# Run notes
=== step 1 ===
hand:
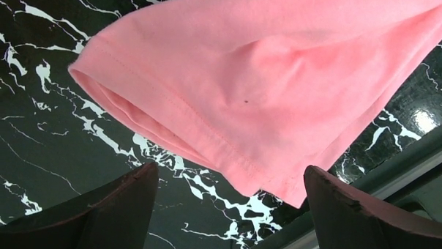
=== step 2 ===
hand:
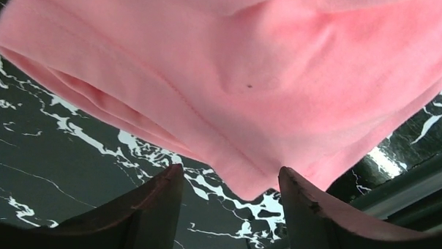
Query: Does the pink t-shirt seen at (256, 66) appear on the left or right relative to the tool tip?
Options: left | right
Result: right
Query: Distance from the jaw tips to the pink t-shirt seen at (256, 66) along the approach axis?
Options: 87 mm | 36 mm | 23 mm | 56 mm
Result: 23 mm
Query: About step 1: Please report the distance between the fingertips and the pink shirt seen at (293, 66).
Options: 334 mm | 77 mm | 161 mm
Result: 77 mm
